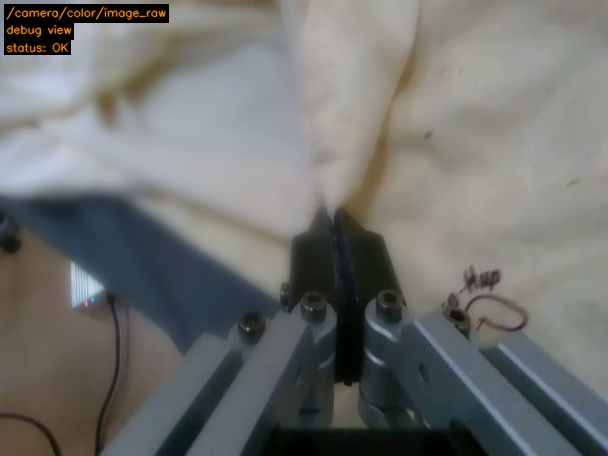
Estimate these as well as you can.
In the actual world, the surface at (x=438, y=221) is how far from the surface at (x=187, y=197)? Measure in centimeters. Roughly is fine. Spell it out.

Fourteen centimetres.

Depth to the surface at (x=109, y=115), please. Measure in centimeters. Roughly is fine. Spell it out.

Twenty-two centimetres.

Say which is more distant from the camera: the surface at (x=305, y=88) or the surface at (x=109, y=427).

The surface at (x=109, y=427).

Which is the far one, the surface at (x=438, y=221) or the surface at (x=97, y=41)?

The surface at (x=97, y=41).

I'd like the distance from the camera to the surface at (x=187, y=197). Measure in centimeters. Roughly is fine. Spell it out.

Nineteen centimetres.

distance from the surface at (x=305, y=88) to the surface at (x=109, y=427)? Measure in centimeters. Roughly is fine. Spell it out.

Eighty-five centimetres.

